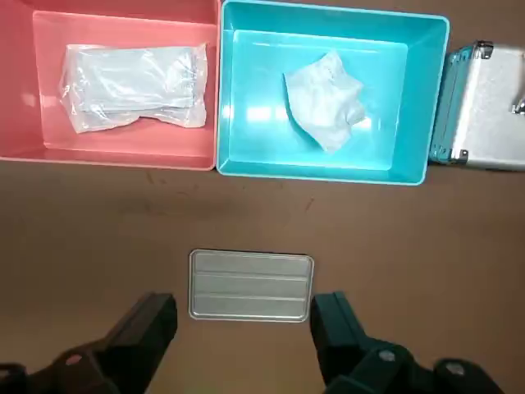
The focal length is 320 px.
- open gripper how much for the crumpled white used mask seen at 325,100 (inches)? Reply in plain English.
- Measured across, the crumpled white used mask seen at 325,100 comes to 4.7 in.
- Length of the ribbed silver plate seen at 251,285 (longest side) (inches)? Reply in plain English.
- At its longest, the ribbed silver plate seen at 251,285 measures roughly 9.4 in.
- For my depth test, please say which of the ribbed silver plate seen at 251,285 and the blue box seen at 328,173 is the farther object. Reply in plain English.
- Of the ribbed silver plate seen at 251,285 and the blue box seen at 328,173, the one sitting further away is the ribbed silver plate.
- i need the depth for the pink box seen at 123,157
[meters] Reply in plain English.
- The z-distance from the camera to the pink box seen at 123,157 is 0.517 m.
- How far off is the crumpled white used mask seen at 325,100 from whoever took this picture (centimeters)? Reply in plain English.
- The crumpled white used mask seen at 325,100 is at a depth of 54.0 cm.
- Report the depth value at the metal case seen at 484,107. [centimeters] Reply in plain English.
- The z-distance from the camera to the metal case seen at 484,107 is 41.4 cm.
